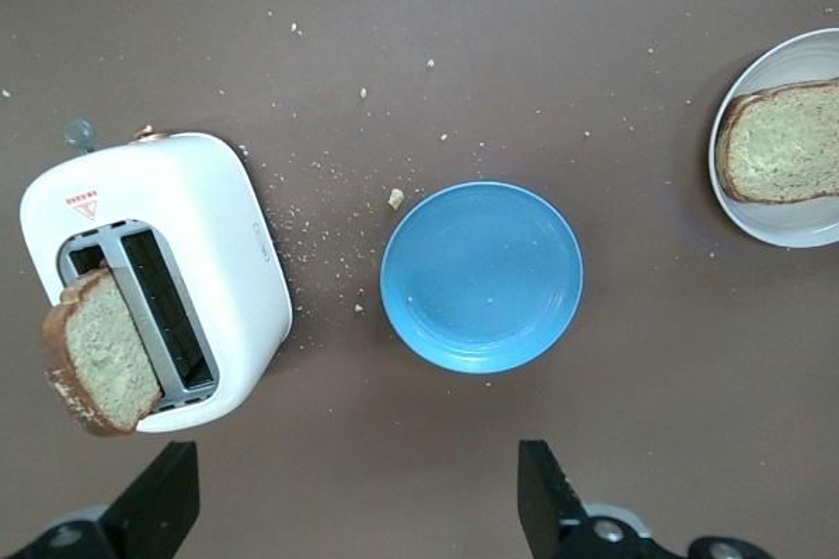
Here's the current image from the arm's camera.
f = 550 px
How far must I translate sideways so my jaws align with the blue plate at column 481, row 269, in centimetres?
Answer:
9.7 centimetres to the right.
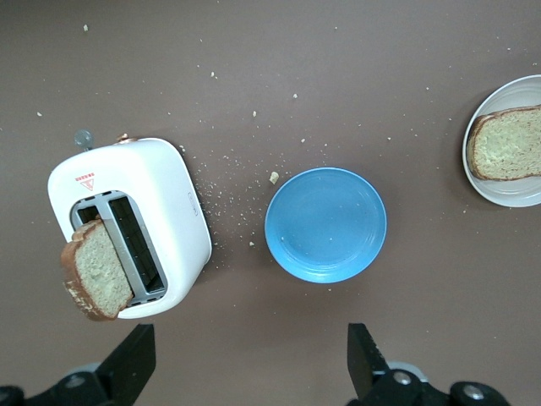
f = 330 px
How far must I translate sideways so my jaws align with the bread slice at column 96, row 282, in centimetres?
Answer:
18.5 centimetres to the left.
